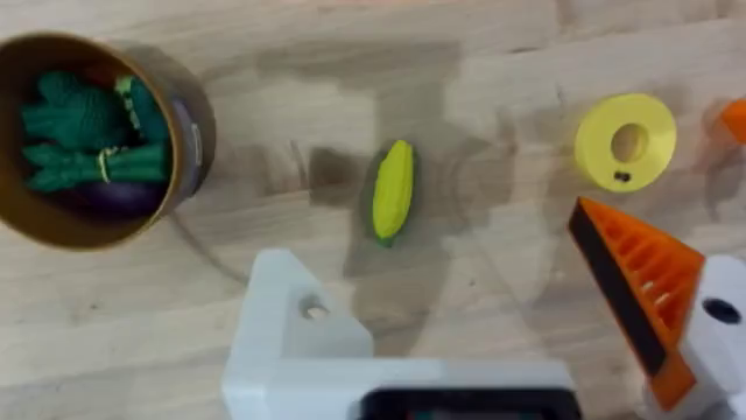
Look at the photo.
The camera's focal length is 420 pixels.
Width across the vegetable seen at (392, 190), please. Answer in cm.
3.5 cm.

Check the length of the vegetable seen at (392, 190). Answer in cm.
10.0 cm.

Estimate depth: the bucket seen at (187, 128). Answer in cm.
32.0 cm.

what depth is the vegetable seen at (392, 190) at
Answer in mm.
375 mm.

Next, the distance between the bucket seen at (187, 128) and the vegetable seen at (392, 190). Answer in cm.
17.2 cm.

